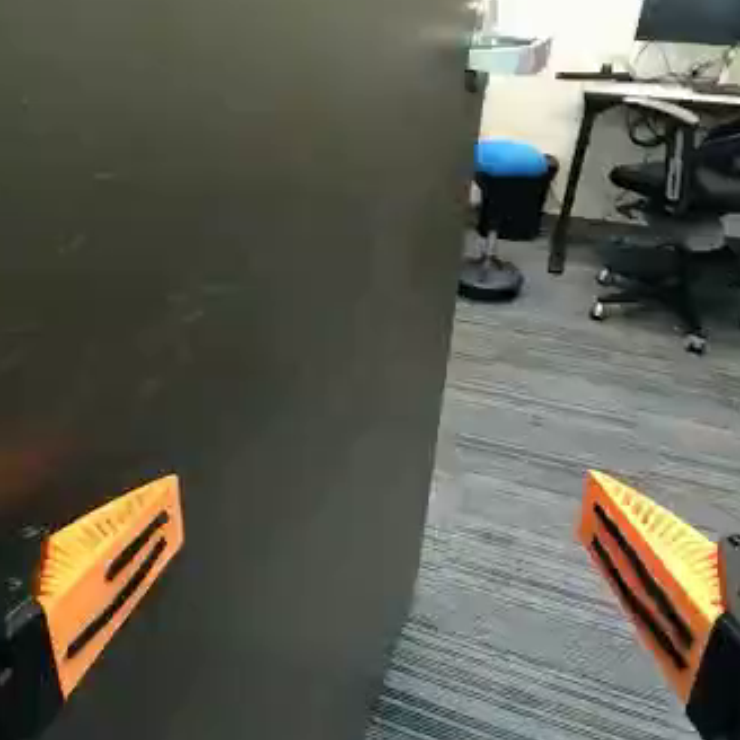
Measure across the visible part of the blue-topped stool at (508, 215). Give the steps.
Actual size ≈ 62.3 cm
Endpoints: (497, 300), (518, 143)
Apparent size = √((518 − 497)² + (300 − 143)²) = 158 px
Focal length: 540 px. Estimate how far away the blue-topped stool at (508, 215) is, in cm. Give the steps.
Depth = focal length × actual size ÷ apparent size = 540 × 62.3 ÷ 158 = 212.9 cm
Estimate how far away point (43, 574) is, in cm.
12.8
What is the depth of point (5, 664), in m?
0.109
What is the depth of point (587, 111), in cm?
247.5
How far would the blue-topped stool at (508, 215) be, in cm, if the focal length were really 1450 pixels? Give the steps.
Depth = focal length × actual size ÷ apparent size = 1450 × 62.3 ÷ 158 = 571.7 cm
